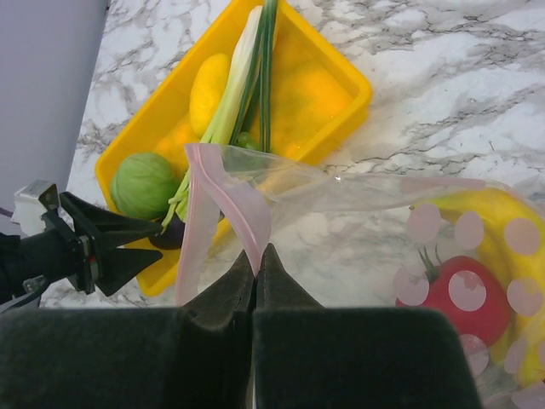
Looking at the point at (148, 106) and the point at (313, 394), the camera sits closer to the point at (313, 394).
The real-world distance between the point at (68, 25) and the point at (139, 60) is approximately 22 centimeters.
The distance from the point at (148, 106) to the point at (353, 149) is 30 centimeters.
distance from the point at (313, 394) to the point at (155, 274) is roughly 46 centimeters
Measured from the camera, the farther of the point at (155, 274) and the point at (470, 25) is the point at (155, 274).
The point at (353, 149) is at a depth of 39 centimeters.
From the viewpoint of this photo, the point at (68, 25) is 69 centimeters away.
